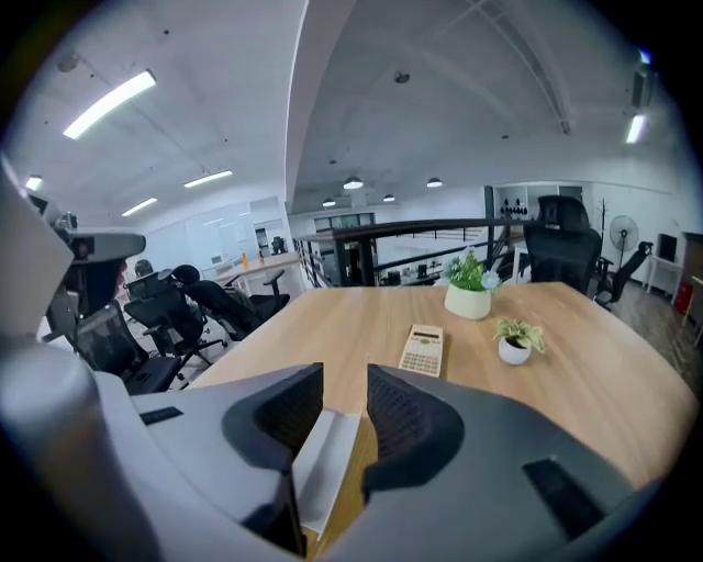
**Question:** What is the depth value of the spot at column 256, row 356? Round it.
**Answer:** 36 cm.

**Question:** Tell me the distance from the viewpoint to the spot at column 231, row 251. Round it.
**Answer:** 403 cm.

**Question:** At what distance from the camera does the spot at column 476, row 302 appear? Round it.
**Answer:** 35 cm.

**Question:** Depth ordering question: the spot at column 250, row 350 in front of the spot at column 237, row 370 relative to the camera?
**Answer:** Nope.

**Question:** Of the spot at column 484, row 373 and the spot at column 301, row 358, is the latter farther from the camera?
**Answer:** Yep.

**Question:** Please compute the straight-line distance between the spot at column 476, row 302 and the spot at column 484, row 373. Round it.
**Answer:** 19 cm.

